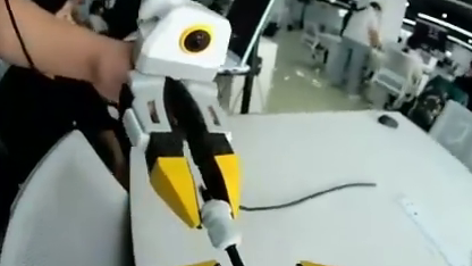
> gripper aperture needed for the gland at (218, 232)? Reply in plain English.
I'd estimate 1.8 cm.
